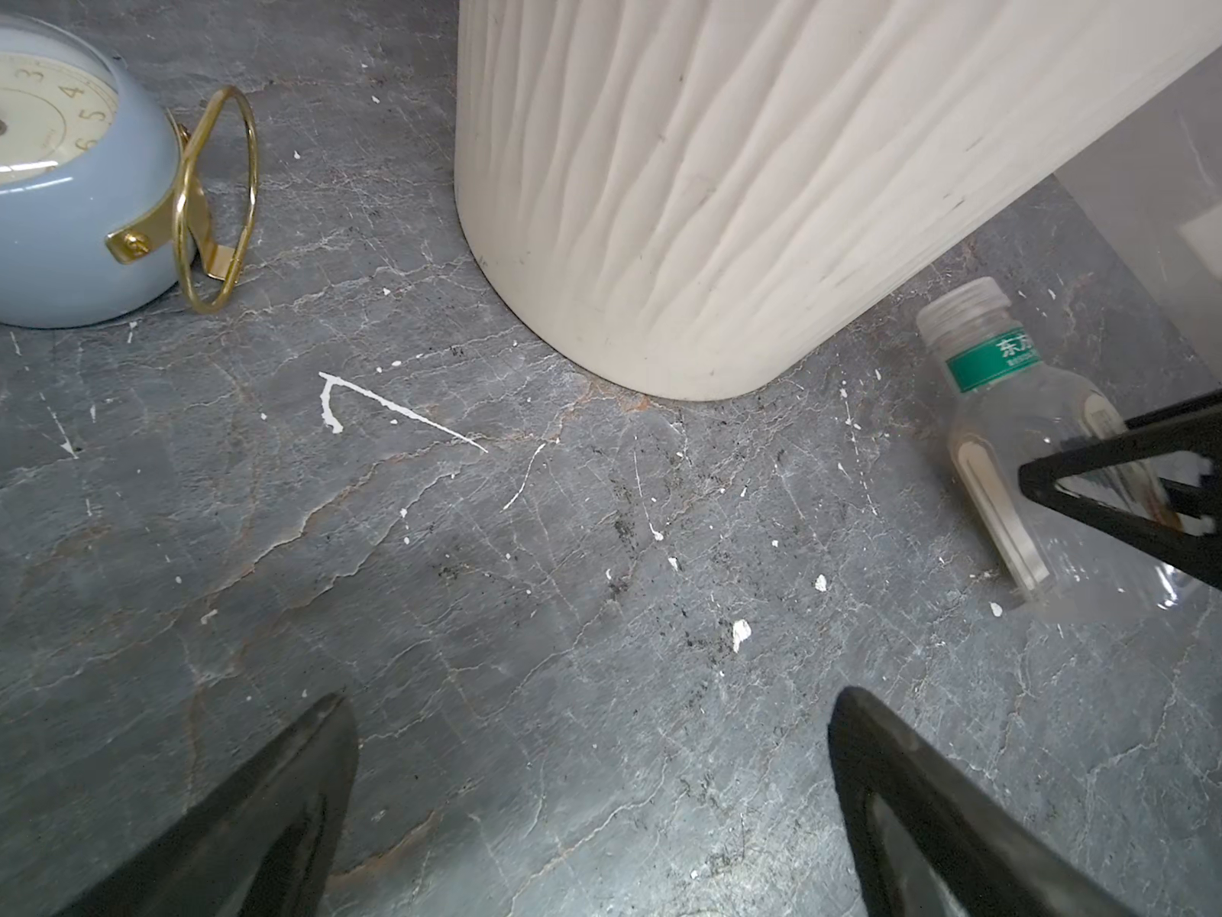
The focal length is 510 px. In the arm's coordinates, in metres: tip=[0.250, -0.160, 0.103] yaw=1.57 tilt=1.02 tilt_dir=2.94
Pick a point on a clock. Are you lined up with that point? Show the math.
Clock: pixel (34, 196)
Spot straight below the gripper: (505, 739)
Error right in the picture ≈ -0.151 m
Error up in the picture ≈ 0.123 m
Picture right, in the arm's axes = (cos(yaw), sin(yaw)) = (cos(1.57), sin(1.57)) = (0.001, 1.000)
Picture up, in the arm's axes = (-sin(yaw), cos(yaw)) = (-1.000, 0.001)
Move = error right × picture right + error up × picture up = -0.151 × (0.001, 1.000) + 0.123 × (-1.000, 0.001) = (-0.123, -0.151) m
Target = tip + move = (0.250, -0.160) + (-0.123, -0.151) = (0.127, -0.311) m
Distance to move = √((-0.123)² + (-0.151)²) = 0.195 m
Lined up (within 0.02 m)? 0.195 ≥ 0.02, so no
